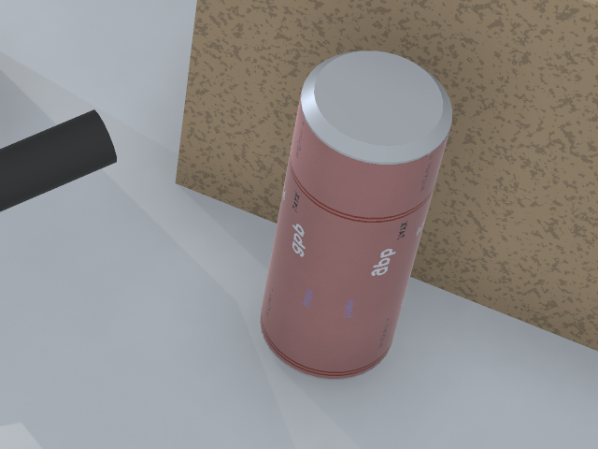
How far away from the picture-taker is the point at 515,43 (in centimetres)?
68.7

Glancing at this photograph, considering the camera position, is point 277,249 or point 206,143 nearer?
point 277,249

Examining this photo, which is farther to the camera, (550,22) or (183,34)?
(183,34)

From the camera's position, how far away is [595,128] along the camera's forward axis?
701 millimetres

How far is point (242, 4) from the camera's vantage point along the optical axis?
0.725 m

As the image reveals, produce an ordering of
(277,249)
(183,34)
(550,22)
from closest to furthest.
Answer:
(550,22) → (277,249) → (183,34)

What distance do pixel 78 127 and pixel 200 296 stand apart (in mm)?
92

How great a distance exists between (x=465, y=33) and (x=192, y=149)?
14.8cm

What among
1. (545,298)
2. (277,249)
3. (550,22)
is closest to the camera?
(550,22)

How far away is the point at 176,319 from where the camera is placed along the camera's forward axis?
76.7 cm

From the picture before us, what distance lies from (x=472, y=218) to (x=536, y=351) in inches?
2.50

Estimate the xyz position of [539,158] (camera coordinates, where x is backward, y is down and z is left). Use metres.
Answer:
(-0.722, -0.024, -0.089)

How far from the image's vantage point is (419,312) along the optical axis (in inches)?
30.88

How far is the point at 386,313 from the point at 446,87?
0.288 feet

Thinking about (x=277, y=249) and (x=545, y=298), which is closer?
(x=277, y=249)

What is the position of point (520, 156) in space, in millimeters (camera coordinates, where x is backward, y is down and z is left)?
(-725, -25, -82)

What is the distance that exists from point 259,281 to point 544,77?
0.515 ft

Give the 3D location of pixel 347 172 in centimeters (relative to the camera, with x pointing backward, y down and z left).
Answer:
(-66.3, -1.8, -1.6)

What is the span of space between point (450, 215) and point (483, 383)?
2.65 inches

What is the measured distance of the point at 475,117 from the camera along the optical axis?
720mm

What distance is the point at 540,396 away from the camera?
30.13 inches

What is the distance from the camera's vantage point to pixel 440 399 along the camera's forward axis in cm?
75.8

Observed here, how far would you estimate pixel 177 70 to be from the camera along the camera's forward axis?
854 millimetres
